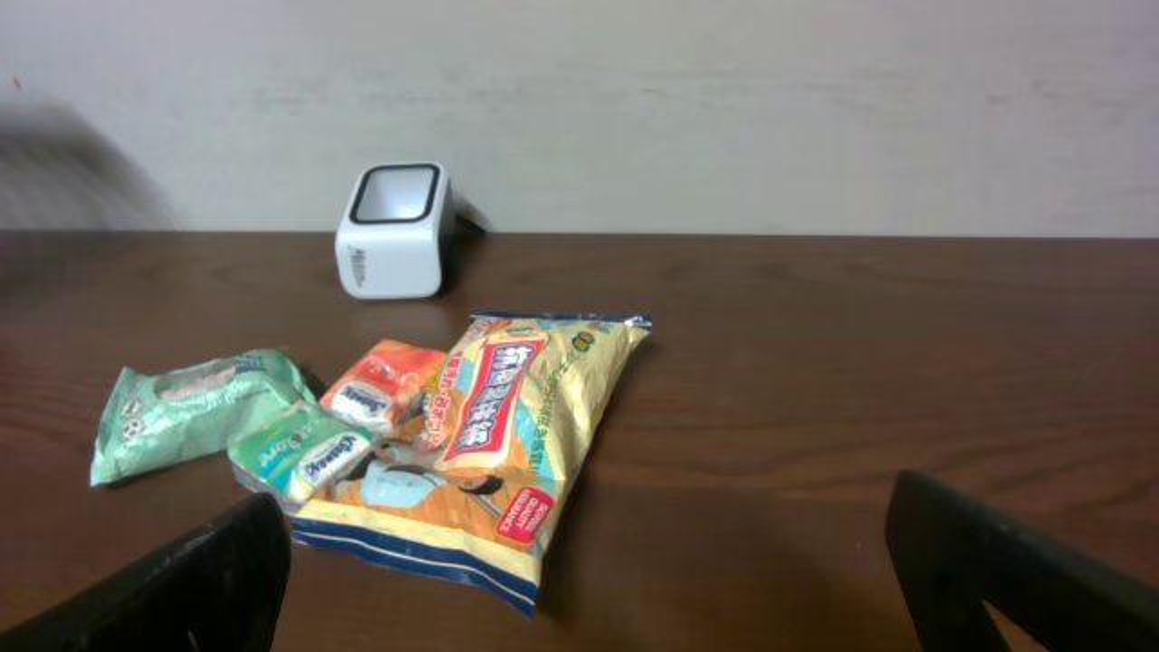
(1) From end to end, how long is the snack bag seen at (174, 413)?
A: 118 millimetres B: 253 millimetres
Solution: A
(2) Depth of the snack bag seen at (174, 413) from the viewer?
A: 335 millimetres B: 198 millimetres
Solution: A
